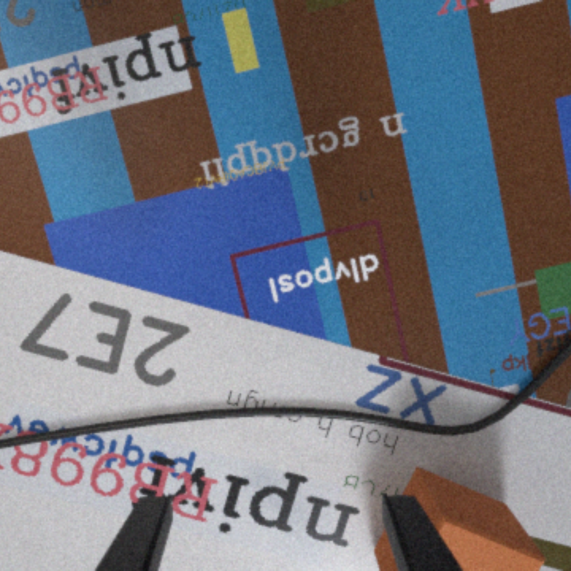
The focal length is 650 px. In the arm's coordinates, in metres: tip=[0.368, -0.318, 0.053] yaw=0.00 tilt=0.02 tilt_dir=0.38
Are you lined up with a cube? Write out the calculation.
Cube: at (468, 527)
Spot straight below the gripper: (273, 414)
Gap right in the image ~ 0.059 m
Gap up in the image ~ -0.025 m
Image right, in the arm's axes = (cos(yaw), sin(yaw)) = (cos(0.00), sin(0.00)) = (1.000, 0.000)
Image up, in the arm's axes = (-sin(yaw), cos(yaw)) = (0.000, 1.000)
Move = gap right * image right + gap up * image up = 0.059 * (1.000, 0.000) + (-0.025) * (0.000, 1.000) = (0.059, -0.025) m
Goal = tip + move = (0.368, -0.318) + (0.059, -0.025) = (0.427, -0.343) m
Length of the move = sqrt(0.059**2 + (-0.025)**2) = 0.064 m
Lined up (within 0.02 m)? 0.064 >= 0.02, so no
